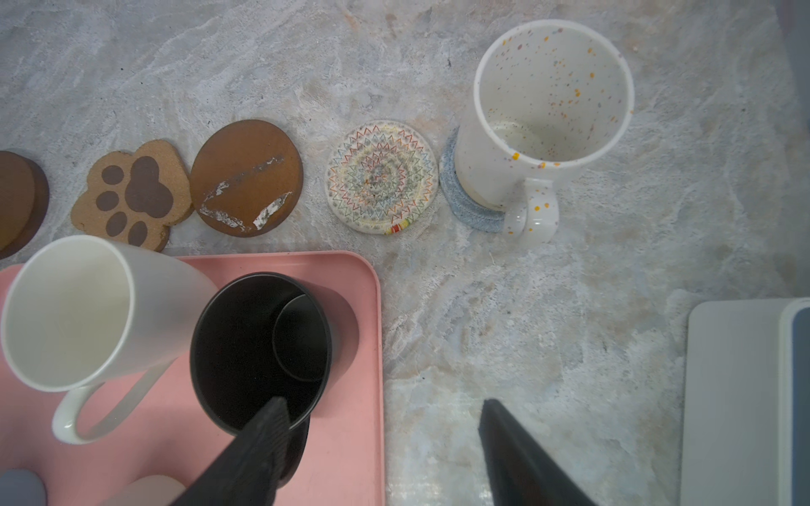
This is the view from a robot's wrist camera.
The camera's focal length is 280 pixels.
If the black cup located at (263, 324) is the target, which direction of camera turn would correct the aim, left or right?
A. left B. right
A
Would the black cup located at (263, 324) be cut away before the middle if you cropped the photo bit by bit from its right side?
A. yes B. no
B
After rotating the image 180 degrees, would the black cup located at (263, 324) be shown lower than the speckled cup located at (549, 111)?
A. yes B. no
B
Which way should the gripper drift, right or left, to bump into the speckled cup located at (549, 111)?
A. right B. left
A
